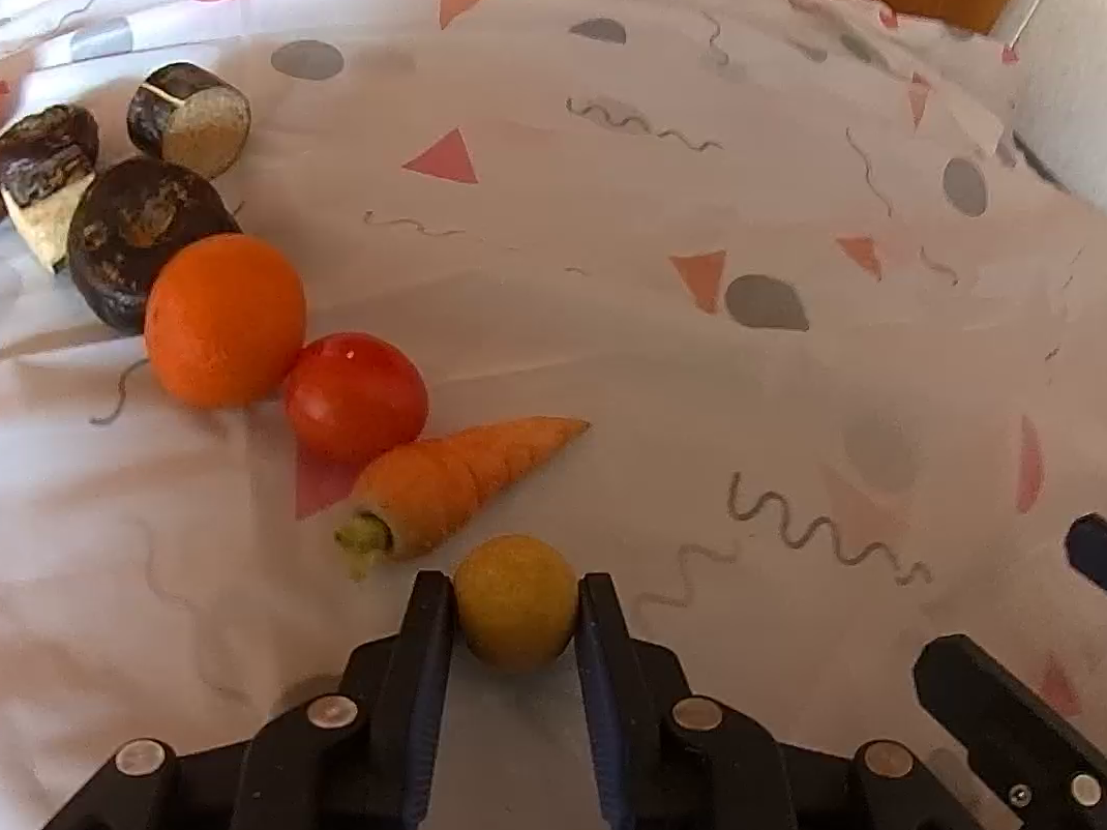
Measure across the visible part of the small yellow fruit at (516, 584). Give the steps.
True size ≈ 2.5 cm
Opposite edges: (508, 535), (530, 670)
Apparent size = √((530 - 508)² + (670 - 535)²) = 137 px
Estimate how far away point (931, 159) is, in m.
0.24
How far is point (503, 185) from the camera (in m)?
0.20
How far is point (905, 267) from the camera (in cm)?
22.1
